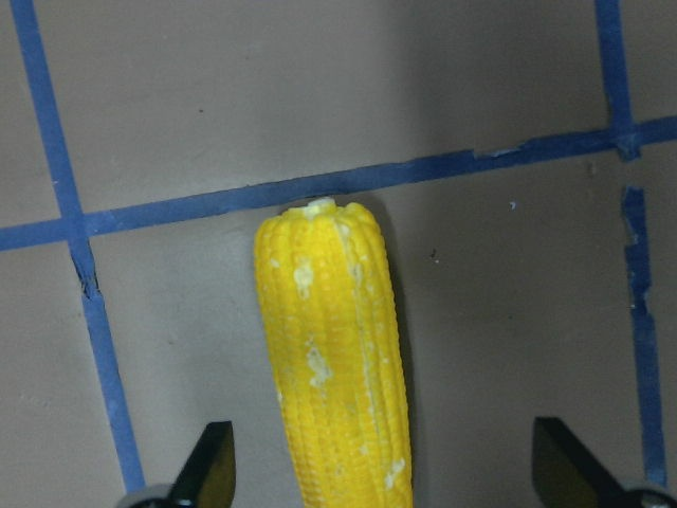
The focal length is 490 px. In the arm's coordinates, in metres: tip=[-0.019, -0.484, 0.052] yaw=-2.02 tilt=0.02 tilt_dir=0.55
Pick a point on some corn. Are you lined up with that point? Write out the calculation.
Corn: pixel (323, 277)
Going straight down, the gripper lands at: (377, 413)
Error right in the picture ~ -0.018 m
Error up in the picture ~ 0.050 m
Picture right, in the arm's axes = (cos(yaw), sin(yaw)) = (cos(-2.02), sin(-2.02)) = (-0.434, -0.901)
Picture up, in the arm's axes = (-sin(yaw), cos(yaw)) = (0.901, -0.434)
Move = error right * picture right + error up * picture up = -0.018 * (-0.434, -0.901) + 0.050 * (0.901, -0.434) = (0.053, -0.005) m
New position = tip + move = (-0.019, -0.484) + (0.053, -0.005) = (0.034, -0.489) m
Length of the move = sqrt(0.053**2 + (-0.005)**2) = 0.053 m
Lined up (within 0.02 m)? 0.053 >= 0.02, so no
